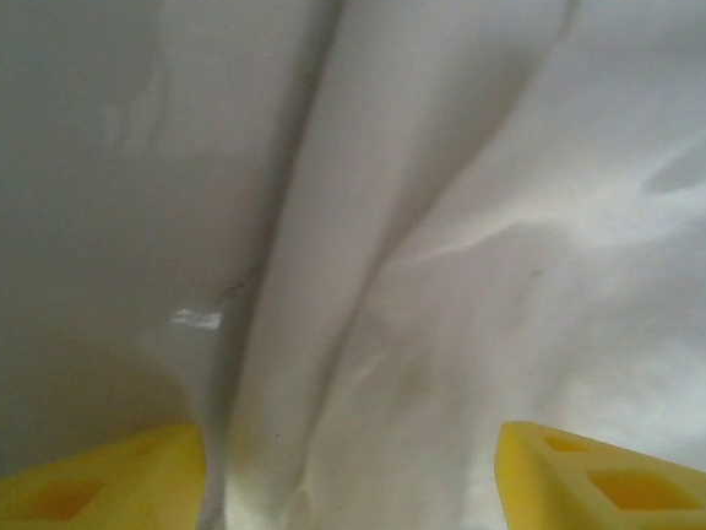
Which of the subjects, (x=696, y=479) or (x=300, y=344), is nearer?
(x=696, y=479)

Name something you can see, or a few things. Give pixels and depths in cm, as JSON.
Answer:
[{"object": "t-shirt", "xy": [440, 292], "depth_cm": 10.9}]

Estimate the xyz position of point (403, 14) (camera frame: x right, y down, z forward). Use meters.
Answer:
(0.009, -0.044, 0.084)

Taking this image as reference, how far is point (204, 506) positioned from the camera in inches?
4.07

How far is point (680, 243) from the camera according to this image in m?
0.129

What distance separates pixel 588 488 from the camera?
6.6 cm

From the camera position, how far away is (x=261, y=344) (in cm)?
9.5

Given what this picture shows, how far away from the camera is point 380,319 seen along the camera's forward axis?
0.348 ft

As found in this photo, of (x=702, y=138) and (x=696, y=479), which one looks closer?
(x=696, y=479)

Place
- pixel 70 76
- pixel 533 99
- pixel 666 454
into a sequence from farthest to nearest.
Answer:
pixel 666 454, pixel 533 99, pixel 70 76

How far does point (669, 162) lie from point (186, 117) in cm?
11.5

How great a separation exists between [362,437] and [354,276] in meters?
0.039

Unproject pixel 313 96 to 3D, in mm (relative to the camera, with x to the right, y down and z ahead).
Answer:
(-7, -29, 81)

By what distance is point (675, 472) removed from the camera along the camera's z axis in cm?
7.0

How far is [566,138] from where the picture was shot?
4.31 inches

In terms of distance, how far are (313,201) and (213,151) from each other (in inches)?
0.81

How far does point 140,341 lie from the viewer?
8.3 cm

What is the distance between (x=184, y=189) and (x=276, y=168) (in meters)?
0.016
